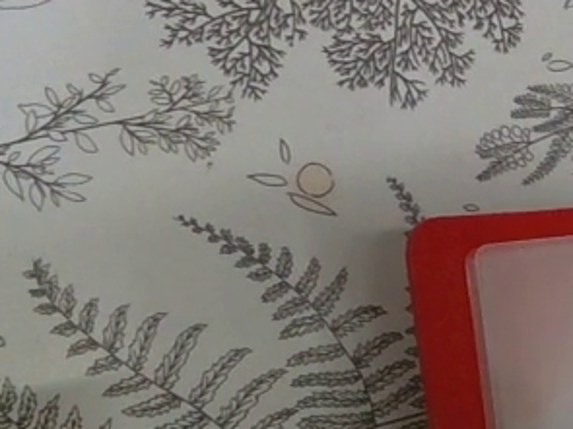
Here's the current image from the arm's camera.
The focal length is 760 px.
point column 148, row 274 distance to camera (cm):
15.0
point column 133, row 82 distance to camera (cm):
15.5
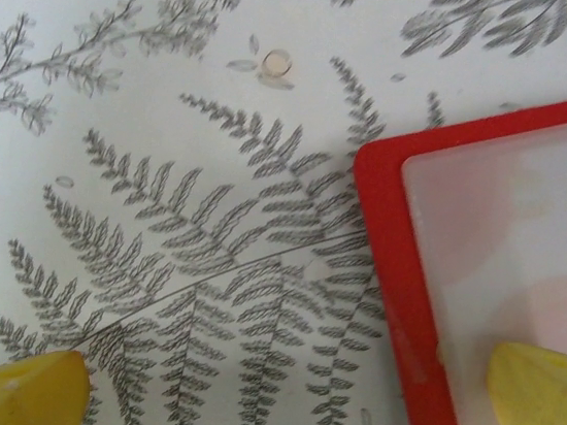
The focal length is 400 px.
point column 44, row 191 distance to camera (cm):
11.2
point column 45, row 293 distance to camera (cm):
11.0
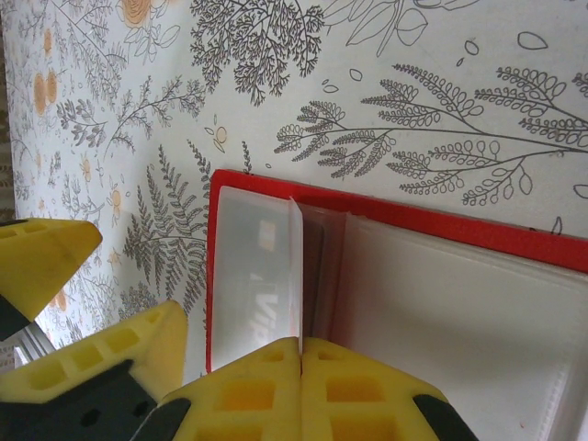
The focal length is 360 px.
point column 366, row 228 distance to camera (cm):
11.3
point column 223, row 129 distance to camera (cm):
16.1
